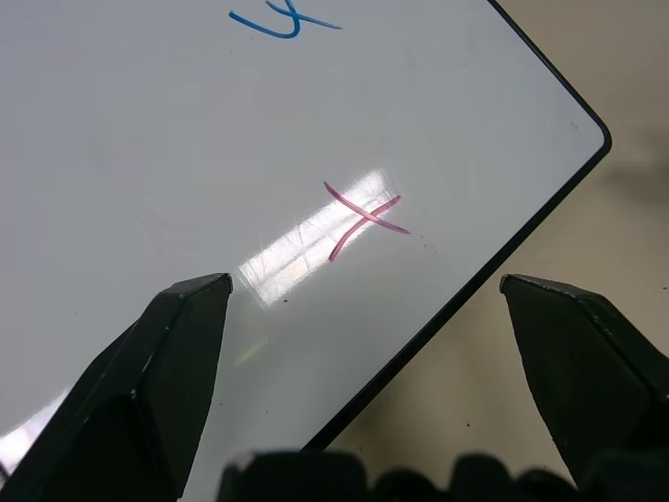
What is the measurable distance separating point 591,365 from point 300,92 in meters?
0.137

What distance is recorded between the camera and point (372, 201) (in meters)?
0.157

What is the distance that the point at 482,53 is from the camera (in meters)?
0.206

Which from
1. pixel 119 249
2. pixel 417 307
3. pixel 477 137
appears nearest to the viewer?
pixel 119 249

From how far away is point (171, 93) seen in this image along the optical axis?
146 millimetres

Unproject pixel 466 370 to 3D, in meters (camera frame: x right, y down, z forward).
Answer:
(0.044, 0.040, 0.139)

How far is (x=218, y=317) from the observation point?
0.098 metres

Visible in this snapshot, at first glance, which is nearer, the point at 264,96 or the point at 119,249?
the point at 119,249

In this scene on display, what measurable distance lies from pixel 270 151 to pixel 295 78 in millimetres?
37

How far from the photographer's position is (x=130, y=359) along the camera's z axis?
63mm

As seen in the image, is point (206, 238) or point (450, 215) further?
point (450, 215)

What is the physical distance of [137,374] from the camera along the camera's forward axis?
61mm

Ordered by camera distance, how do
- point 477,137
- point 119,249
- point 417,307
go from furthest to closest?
1. point 477,137
2. point 417,307
3. point 119,249

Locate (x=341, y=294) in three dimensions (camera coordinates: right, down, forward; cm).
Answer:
(0.2, 1.4, 14.0)

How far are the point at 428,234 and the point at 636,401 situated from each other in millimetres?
102

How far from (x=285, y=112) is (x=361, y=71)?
0.043 meters

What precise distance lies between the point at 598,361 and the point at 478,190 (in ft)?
0.377

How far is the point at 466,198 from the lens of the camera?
17.1cm

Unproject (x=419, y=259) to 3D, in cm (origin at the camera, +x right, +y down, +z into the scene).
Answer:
(3.1, 0.3, 15.3)

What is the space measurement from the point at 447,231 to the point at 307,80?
0.083 metres

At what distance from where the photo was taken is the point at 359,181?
157 millimetres

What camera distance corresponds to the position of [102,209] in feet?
0.410

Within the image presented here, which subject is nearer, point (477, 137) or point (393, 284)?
point (393, 284)
